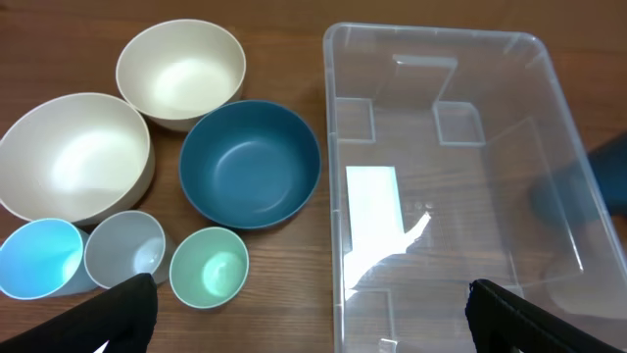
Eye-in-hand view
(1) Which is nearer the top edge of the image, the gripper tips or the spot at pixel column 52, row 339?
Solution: The gripper tips are closer to the top edge than the spot at pixel column 52, row 339.
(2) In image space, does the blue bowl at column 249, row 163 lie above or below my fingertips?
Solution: The blue bowl at column 249, row 163 appears above the fingertips in the photo.
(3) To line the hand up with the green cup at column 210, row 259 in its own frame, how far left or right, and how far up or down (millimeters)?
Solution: To line the gripper up with the green cup at column 210, row 259 in its own frame, it should move 129 mm to the left and 189 mm down.
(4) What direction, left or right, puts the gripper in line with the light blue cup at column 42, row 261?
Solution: I'm going with left.
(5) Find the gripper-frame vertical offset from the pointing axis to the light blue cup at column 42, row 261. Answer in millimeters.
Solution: It's 163 mm down.
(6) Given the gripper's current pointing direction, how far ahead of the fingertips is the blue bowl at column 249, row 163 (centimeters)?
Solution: 33.9 cm from the fingertips.
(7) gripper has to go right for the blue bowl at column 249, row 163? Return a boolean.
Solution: False
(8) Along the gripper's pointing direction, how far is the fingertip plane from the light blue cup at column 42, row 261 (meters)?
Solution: Looks like 0.200 m.
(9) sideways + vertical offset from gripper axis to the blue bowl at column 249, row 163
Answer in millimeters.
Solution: It's 93 mm to the left and 106 mm down in the gripper's frame.
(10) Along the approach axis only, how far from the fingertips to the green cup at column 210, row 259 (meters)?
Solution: Close to 0.234 m.
